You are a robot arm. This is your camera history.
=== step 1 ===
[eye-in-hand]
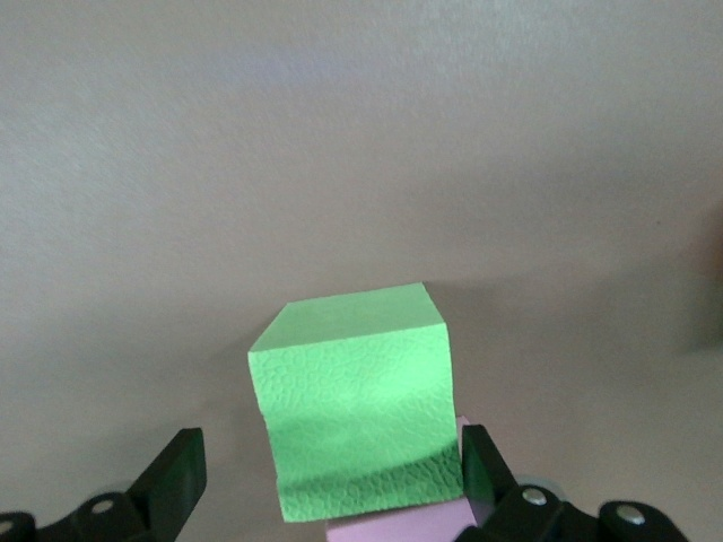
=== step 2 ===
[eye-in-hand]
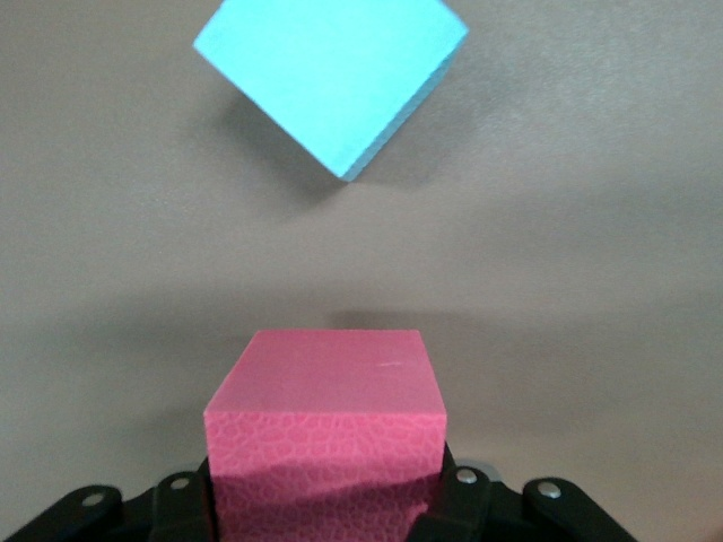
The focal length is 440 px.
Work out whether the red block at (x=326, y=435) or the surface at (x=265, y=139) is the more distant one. The surface at (x=265, y=139)
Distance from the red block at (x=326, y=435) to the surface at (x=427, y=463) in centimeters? 2.7 centimeters
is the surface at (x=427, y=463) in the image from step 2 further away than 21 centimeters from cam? No
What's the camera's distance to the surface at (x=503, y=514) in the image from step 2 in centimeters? 10.5 centimeters
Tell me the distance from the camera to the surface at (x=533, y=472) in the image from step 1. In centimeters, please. 21.2 centimeters
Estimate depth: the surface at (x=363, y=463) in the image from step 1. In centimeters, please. 13.4 centimeters
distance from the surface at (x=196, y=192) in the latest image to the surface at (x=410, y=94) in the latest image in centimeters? 11.5 centimeters
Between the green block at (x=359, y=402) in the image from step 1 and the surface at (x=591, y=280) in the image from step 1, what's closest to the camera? The green block at (x=359, y=402) in the image from step 1
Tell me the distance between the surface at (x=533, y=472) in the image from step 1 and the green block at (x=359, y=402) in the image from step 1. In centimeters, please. 13.2 centimeters
